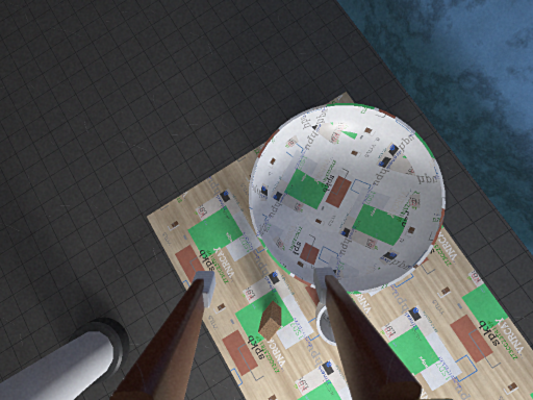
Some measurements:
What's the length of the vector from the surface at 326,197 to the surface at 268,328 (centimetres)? 20.5 centimetres
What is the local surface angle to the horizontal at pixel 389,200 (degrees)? 31 deg
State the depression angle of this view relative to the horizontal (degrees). 83 deg
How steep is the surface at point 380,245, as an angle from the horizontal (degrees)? 36 deg
